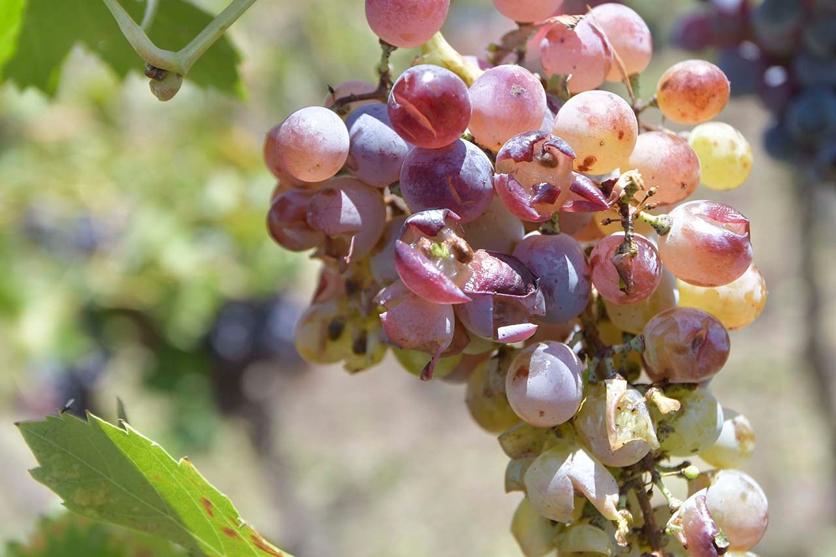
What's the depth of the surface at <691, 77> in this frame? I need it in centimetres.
about 22.8 cm
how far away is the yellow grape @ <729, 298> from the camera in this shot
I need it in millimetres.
about 224 mm
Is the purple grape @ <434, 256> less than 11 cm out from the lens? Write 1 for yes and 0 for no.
0
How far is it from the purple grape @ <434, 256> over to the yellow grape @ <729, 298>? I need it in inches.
about 2.5 in
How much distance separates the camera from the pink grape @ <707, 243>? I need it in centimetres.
about 20.6 cm
